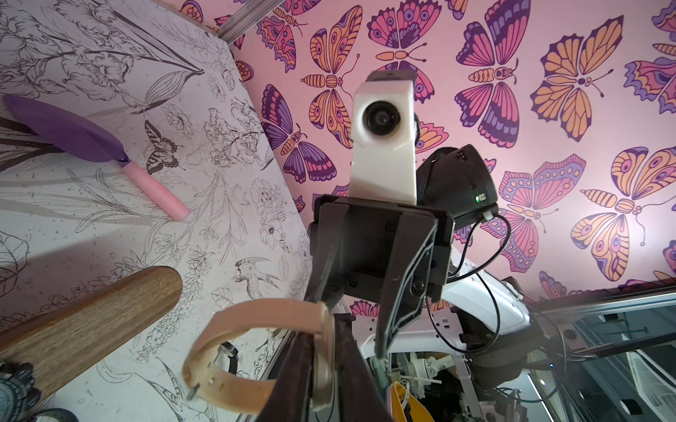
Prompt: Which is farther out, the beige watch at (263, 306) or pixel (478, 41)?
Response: Pixel (478, 41).

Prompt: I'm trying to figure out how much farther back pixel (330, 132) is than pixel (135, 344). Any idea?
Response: About 42.4 centimetres.

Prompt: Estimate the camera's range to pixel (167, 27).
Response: 49.9 centimetres, roughly.

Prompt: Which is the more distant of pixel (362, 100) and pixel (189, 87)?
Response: Pixel (189, 87) is further away.

